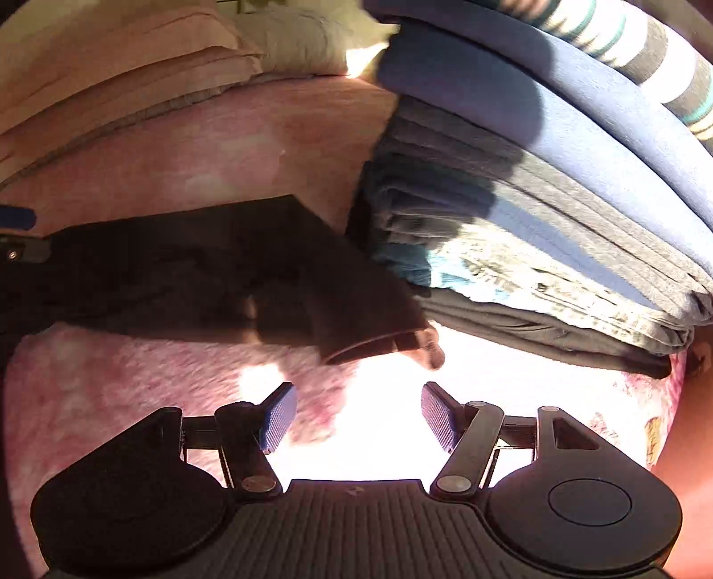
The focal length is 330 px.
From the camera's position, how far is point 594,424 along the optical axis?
0.24 m

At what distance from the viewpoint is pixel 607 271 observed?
0.635 feet

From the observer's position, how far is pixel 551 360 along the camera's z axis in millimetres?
277

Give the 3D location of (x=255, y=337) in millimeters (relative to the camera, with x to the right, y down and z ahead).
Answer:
(-75, 21, 247)

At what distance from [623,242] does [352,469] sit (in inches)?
9.60

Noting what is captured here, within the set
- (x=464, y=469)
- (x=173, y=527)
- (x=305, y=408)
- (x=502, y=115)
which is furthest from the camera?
(x=305, y=408)

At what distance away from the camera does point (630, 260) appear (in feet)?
0.59

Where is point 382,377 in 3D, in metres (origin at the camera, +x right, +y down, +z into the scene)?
(0.022, 0.050, 0.244)

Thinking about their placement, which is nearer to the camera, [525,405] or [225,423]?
[225,423]

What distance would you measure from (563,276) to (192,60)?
649mm

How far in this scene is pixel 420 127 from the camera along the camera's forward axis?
16.9 cm

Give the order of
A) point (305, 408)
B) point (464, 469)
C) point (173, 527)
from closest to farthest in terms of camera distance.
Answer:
point (173, 527)
point (464, 469)
point (305, 408)

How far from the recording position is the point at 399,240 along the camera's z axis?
9.59 inches

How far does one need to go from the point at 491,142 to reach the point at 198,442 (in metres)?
0.20

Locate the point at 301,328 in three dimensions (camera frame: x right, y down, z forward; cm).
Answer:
(-4.0, 1.4, 25.6)

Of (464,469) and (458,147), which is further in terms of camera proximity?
(458,147)

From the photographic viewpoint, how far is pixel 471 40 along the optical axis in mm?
121

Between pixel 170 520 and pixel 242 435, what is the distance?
34 millimetres

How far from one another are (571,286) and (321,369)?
21.0cm

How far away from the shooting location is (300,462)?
0.651 feet

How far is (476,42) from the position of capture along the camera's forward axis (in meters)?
0.12

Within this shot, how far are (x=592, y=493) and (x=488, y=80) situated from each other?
0.18m

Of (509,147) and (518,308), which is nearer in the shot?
(509,147)
